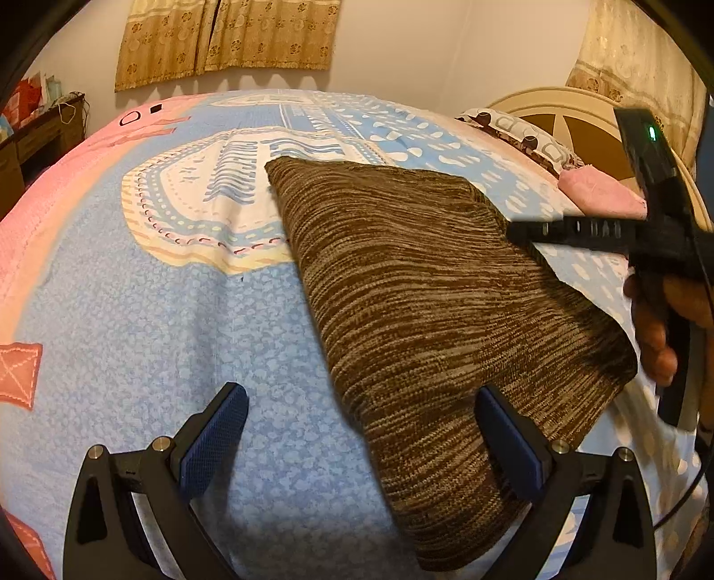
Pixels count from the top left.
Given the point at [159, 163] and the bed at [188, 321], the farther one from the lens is the point at [159, 163].
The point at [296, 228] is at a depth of 14.4 cm.
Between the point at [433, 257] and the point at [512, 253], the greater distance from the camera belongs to the point at [512, 253].
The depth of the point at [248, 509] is 7.8 cm.
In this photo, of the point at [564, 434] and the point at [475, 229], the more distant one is the point at [475, 229].
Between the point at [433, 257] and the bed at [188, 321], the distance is 12.9 cm.
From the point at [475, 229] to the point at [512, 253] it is 3.2 cm.
